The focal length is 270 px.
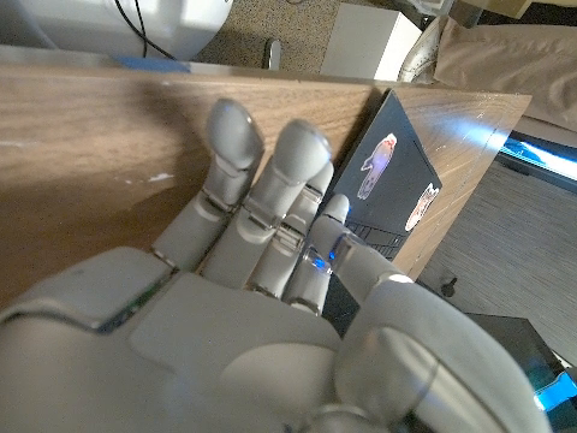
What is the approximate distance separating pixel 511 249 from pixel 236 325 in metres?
2.099

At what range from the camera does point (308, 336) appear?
0.066 m

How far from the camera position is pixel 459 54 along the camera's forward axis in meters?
1.085

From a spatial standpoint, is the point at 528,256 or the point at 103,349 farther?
the point at 528,256

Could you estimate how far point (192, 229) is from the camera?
8.7cm

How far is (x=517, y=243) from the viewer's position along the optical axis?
164.0cm

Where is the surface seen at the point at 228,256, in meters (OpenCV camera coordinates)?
(-0.021, 0.013, 0.090)

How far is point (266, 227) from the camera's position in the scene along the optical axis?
95 millimetres

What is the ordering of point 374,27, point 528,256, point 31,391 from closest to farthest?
point 31,391, point 374,27, point 528,256

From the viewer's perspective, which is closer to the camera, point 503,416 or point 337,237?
point 503,416

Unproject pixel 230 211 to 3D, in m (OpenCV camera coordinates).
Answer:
(-0.021, -0.002, 0.096)

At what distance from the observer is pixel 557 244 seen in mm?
1527

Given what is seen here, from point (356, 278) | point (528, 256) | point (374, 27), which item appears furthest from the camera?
point (528, 256)

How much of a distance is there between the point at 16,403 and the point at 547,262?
2148mm

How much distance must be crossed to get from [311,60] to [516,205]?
1.419 meters

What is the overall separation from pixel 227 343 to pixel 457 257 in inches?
85.36

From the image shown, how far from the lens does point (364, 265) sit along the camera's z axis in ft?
0.327

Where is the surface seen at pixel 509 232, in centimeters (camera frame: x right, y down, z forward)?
(129.6, 9.1, 165.3)

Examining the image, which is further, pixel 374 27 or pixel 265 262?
pixel 374 27

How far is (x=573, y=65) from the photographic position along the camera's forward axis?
89.9 centimetres

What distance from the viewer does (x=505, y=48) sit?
3.296 feet
